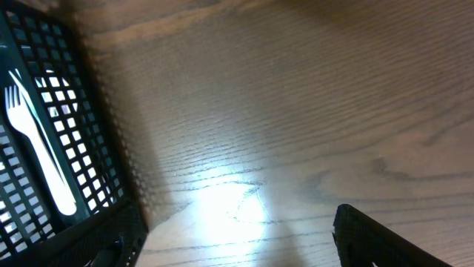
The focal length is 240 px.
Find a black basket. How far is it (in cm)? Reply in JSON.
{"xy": [40, 55], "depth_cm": 19.4}
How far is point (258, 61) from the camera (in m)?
0.238
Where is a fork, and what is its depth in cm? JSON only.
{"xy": [18, 114], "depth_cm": 25.9}
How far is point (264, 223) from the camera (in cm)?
28.2
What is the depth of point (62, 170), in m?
0.186
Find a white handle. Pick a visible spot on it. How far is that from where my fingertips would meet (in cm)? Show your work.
Where the fingertips would meet: at (234, 220), depth ≈ 9.5 cm
White handle: at (63, 199), depth ≈ 28.3 cm
Forward = object depth - fingertip depth = 28.3 - 9.5 = 18.8 cm
Right of the fingertips ≈ -20.4 cm
Down from the fingertips ≈ 4.4 cm
Distance = sqrt(forward^2 + right^2 + down^2) = sqrt(18.8^2 + (-20.4)^2 + 4.4^2) = 28.1 cm
